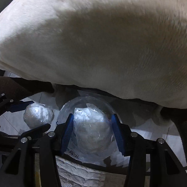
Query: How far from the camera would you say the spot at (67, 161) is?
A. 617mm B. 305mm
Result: B
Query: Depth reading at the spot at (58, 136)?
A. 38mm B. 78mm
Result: B
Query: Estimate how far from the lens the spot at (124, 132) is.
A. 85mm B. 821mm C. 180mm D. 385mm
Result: A
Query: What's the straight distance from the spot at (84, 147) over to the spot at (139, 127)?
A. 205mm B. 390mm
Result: B
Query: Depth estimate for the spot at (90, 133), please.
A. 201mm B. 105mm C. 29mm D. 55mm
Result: B
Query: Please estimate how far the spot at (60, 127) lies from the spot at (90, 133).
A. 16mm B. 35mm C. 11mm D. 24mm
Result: B
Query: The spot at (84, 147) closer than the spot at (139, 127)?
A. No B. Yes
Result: B
